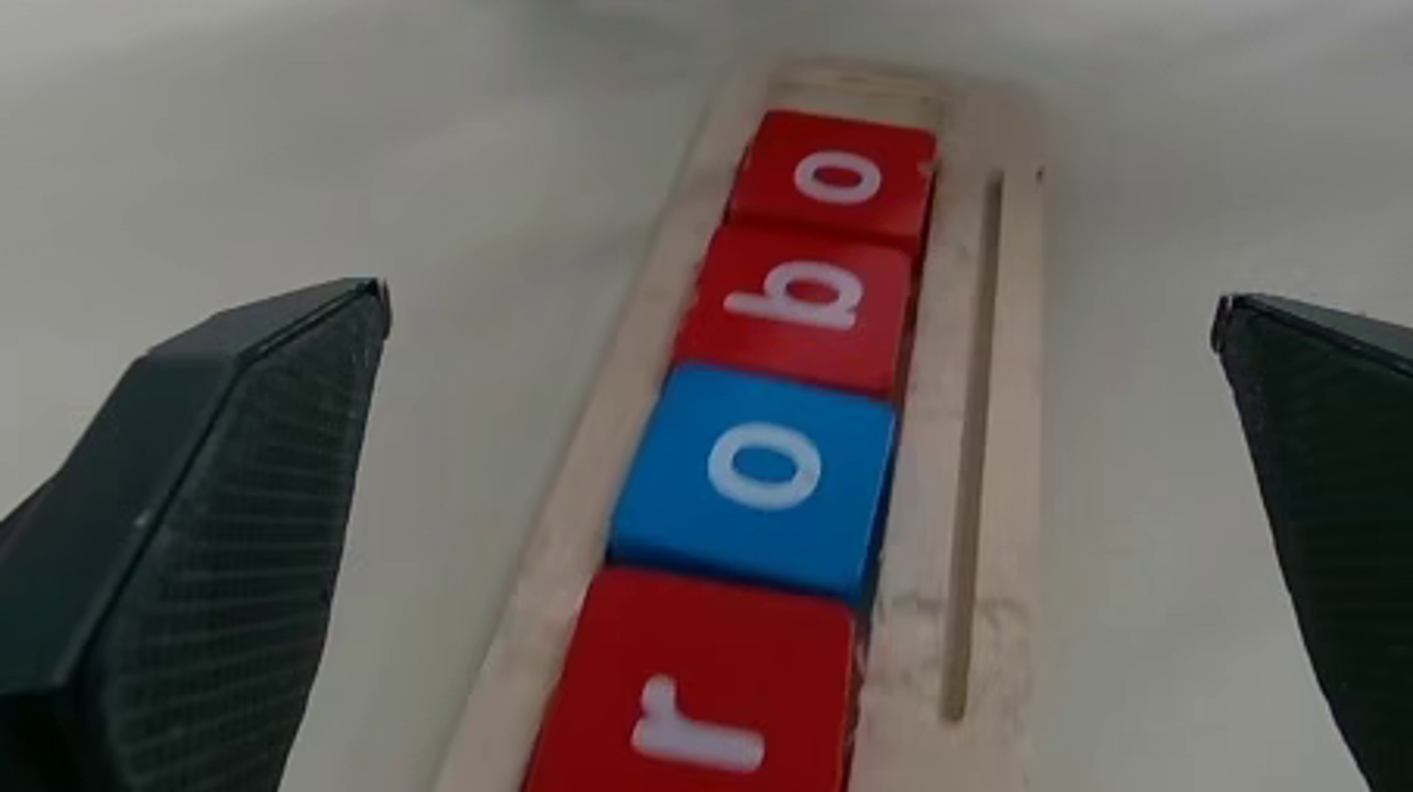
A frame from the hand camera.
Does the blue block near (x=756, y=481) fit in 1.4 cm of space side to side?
no
